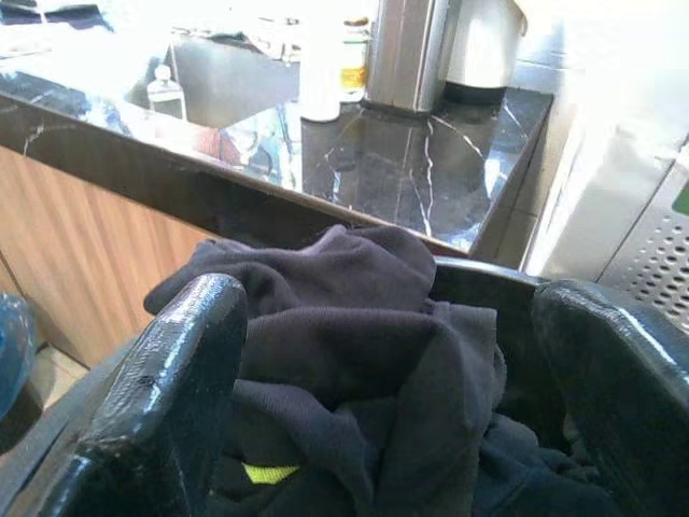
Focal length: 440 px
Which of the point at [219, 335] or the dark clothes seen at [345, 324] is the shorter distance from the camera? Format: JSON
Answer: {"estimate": "point at [219, 335]"}
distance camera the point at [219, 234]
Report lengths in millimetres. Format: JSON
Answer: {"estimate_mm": 566}
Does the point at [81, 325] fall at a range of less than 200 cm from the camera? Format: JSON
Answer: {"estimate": true}
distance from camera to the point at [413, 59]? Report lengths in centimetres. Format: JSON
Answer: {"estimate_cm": 62}
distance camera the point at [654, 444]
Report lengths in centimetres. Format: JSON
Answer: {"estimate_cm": 7}
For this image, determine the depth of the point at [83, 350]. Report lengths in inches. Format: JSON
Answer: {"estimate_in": 40}
